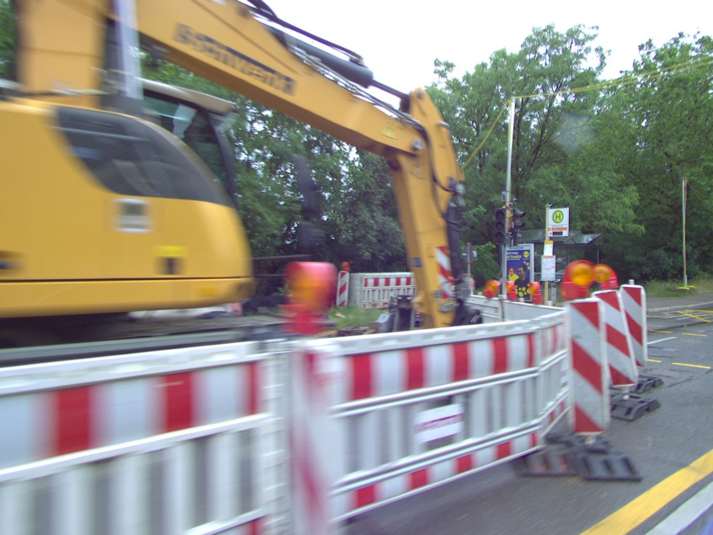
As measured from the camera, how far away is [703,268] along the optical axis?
2782cm

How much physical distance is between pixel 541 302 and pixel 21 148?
59.0ft

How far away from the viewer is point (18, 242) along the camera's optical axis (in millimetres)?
2486

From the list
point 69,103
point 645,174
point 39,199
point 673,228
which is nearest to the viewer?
point 39,199

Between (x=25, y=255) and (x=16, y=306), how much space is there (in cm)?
25

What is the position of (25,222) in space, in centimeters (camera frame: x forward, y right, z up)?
(249, -172, 23)

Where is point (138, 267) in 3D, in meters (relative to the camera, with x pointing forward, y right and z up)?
(2.76, -1.26, 0.00)

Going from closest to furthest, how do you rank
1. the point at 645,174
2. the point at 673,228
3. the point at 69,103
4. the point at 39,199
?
the point at 39,199
the point at 69,103
the point at 673,228
the point at 645,174

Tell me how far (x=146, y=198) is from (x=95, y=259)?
0.43 meters

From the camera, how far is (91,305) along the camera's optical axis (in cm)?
263

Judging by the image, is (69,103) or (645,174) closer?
(69,103)

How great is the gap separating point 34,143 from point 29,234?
1.53ft

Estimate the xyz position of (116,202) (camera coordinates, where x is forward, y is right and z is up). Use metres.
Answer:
(2.69, -1.36, 0.36)

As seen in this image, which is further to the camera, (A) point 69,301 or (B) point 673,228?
(B) point 673,228

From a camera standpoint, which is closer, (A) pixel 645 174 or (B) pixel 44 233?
(B) pixel 44 233

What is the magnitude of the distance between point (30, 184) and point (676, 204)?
34920 millimetres

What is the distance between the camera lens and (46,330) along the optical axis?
317cm

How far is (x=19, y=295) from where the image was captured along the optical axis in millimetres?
2483

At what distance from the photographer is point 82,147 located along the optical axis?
8.71ft

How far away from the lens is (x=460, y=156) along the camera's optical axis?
200 inches

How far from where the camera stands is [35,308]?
251cm

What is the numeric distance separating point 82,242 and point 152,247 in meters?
0.35

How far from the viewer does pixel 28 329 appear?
2.84 meters
